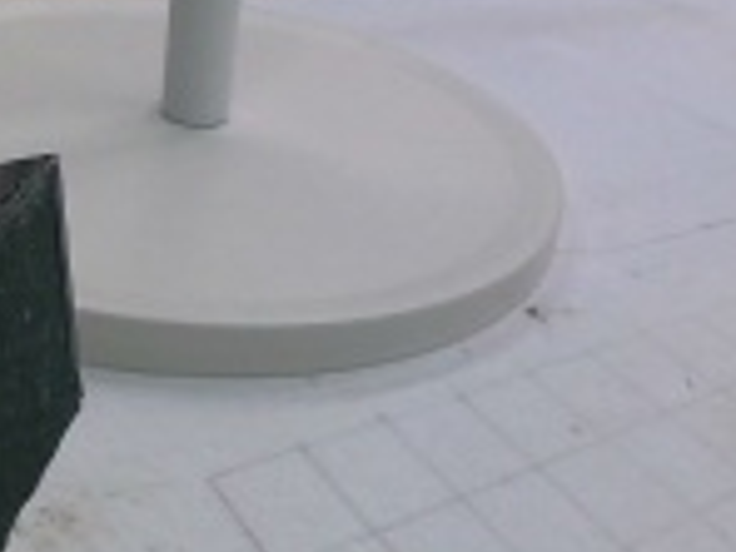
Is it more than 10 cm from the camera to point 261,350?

Yes

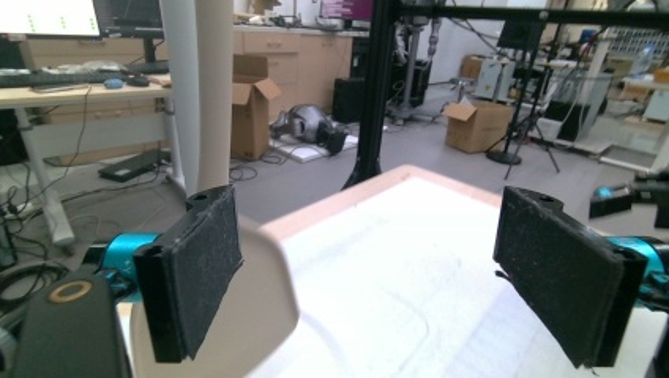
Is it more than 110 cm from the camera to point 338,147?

Yes

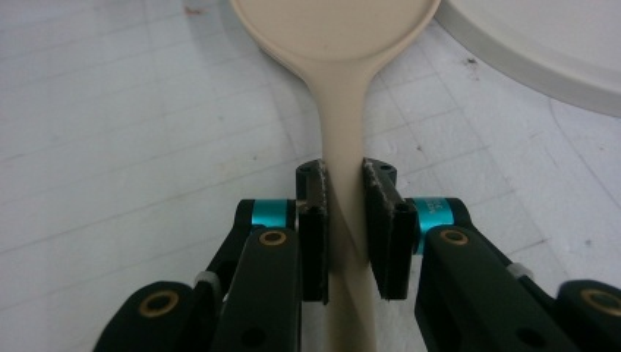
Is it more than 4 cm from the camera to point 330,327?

Yes

